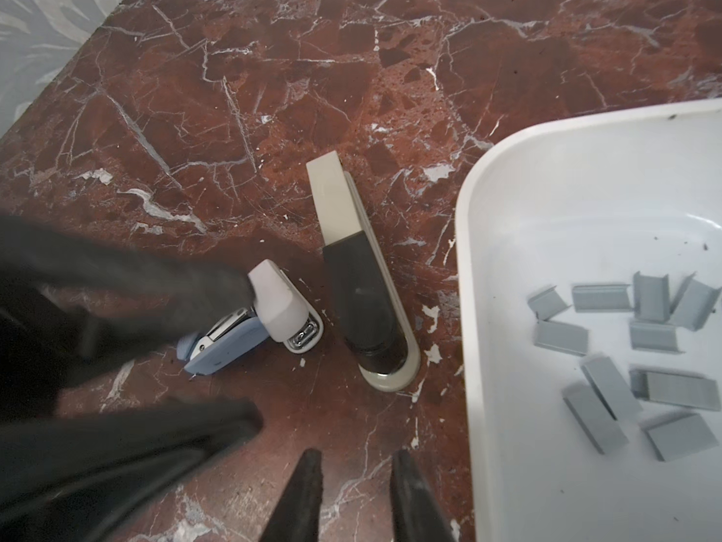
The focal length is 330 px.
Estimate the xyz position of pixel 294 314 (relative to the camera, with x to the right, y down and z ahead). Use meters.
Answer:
(-0.039, 0.023, 0.188)

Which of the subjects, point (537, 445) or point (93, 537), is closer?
point (93, 537)

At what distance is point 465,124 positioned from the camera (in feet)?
0.838

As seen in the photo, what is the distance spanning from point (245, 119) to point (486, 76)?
0.711 feet

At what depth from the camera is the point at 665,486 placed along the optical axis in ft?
0.491

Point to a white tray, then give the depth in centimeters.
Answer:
(467,265), 14.3 centimeters

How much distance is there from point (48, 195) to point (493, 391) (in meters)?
0.458

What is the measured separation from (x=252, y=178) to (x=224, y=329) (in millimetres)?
133

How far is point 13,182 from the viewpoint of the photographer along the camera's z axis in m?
0.369

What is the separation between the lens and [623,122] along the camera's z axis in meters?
0.161

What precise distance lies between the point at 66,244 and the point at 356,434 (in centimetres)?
16.1

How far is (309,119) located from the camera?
0.972 ft

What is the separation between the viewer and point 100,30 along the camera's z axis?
459 millimetres

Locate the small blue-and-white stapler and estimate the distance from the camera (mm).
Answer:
(250,326), 202 mm

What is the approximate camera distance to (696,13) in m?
0.247

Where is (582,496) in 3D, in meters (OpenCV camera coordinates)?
(0.104, 0.099, 0.157)

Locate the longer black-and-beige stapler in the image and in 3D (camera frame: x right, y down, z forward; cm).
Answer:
(361, 285), at (0.0, 0.7, 16.0)

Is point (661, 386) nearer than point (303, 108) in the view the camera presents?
Yes

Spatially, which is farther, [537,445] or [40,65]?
[40,65]

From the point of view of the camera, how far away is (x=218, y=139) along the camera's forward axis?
12.38 inches
